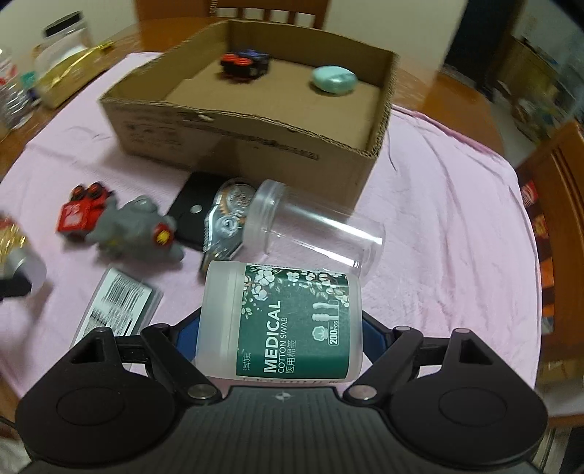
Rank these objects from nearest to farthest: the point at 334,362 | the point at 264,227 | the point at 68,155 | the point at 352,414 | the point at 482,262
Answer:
the point at 352,414 < the point at 334,362 < the point at 264,227 < the point at 482,262 < the point at 68,155

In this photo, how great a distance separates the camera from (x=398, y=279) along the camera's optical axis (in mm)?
208

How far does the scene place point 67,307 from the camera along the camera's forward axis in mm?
176

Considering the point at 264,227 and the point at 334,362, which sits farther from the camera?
the point at 264,227

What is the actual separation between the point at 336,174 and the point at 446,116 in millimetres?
308

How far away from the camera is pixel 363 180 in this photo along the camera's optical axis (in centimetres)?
17.7

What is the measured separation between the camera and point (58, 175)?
9.27 inches

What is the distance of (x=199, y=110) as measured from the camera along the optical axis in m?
0.170

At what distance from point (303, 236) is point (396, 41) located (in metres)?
2.067

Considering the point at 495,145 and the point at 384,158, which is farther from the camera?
the point at 495,145

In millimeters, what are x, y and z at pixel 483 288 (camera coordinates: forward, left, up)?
(203, -188, -36)

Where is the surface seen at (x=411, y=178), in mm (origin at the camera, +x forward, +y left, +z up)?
(256, -134, 76)

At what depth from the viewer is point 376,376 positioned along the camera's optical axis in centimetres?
6.3

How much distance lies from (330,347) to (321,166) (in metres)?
0.121

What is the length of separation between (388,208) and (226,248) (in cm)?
15.1

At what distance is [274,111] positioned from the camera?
26.8 cm

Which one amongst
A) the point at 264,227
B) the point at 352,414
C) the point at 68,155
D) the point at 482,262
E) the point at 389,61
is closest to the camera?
the point at 352,414

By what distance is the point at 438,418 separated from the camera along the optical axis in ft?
0.139

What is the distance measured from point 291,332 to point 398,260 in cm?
14.0

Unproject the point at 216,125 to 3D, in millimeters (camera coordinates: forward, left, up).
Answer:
(177, 49, 90)

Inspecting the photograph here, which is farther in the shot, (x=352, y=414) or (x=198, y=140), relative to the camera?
(x=198, y=140)

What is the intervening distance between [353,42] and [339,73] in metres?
0.063

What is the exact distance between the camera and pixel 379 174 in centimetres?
25.7
